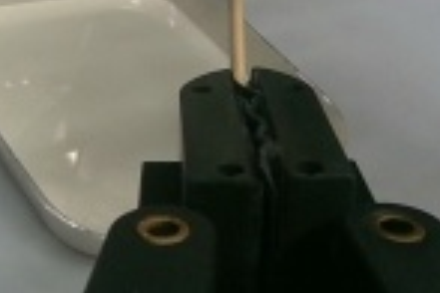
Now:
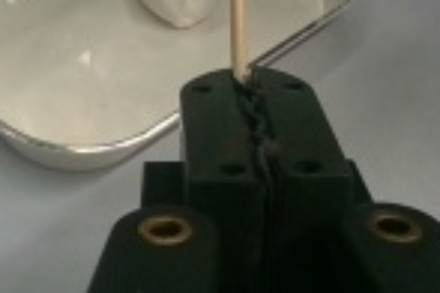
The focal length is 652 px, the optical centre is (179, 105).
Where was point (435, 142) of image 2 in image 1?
hidden
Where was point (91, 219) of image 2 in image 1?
hidden
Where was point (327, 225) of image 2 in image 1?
on the gripper
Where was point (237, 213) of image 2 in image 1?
on the gripper
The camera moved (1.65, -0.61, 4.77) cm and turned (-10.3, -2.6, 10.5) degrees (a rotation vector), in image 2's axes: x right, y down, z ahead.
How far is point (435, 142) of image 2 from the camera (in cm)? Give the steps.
In image 1: hidden, so can't triangulate
Depth ≈ 21.0 cm
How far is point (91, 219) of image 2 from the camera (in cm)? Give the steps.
In image 1: hidden, so can't triangulate
Depth ≈ 17.1 cm
